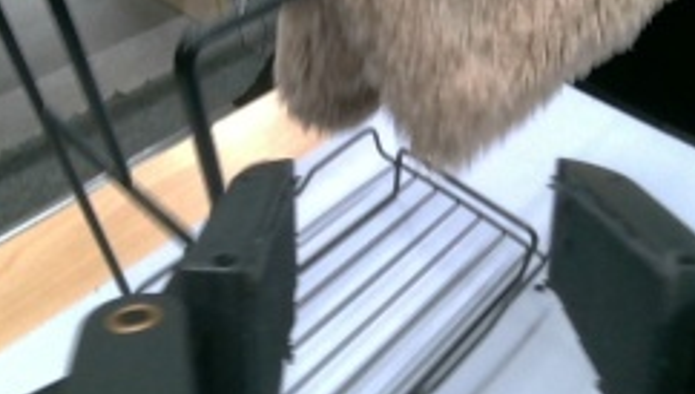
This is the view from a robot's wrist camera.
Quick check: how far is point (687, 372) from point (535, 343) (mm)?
310 millimeters
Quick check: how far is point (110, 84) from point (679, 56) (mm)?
1315 millimeters
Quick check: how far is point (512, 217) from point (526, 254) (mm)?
32 millimeters
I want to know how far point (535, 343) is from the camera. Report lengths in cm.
36.8 centimeters
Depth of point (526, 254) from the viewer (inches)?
15.8 inches
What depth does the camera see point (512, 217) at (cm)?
38.7 centimeters
